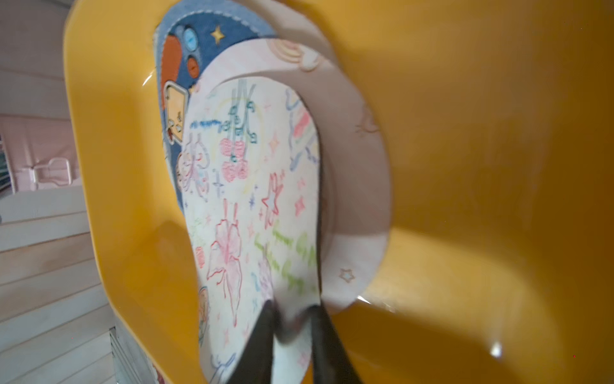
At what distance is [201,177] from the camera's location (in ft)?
0.504

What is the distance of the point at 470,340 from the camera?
100 mm

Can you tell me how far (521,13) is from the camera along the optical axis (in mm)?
76

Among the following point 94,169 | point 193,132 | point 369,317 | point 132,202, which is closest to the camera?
point 369,317

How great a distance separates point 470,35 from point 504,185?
57 mm

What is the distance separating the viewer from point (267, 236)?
0.107 meters

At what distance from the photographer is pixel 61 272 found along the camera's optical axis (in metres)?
0.471

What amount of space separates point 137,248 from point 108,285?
4.1 centimetres

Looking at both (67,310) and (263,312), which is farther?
(67,310)

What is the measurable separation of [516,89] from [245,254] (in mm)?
138

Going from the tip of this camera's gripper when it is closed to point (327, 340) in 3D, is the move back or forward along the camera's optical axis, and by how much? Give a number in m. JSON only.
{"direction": "back", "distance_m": 0.026}

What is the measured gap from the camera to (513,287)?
89 millimetres

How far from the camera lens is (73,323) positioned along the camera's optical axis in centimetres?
50.6

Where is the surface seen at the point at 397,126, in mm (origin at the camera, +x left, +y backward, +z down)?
(-50, -104, -29)

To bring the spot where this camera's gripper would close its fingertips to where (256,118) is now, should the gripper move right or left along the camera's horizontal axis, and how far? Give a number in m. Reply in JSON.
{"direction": "left", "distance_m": 0.020}

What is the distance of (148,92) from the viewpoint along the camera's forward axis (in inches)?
9.09

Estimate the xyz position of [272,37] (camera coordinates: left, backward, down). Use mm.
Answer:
(13, -115, -76)

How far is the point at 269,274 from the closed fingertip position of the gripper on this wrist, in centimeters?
2.1

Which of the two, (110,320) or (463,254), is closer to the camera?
(463,254)

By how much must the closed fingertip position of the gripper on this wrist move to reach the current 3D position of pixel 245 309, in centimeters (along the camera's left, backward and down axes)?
(2.9, -2.7, 1.3)

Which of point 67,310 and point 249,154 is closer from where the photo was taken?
point 249,154

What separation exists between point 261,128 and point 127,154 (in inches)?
8.17

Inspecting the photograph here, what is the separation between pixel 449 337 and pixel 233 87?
0.533 feet

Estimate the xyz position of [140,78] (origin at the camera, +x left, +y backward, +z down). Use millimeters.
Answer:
(159, -219, -106)

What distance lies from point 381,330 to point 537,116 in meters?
0.118

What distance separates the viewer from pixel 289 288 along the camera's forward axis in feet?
0.310

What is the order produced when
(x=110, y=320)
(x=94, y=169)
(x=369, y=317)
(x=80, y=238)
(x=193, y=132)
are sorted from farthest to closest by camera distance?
(x=110, y=320) > (x=80, y=238) > (x=94, y=169) > (x=193, y=132) > (x=369, y=317)
